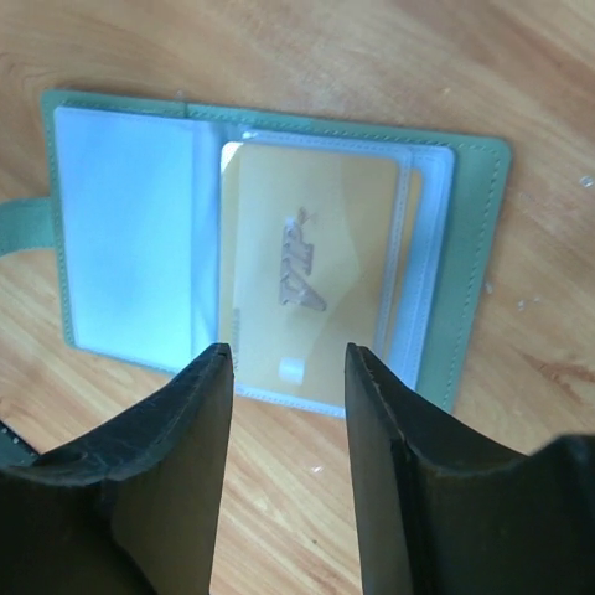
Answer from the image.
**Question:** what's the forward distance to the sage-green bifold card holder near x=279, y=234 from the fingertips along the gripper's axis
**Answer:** 47 mm ahead.

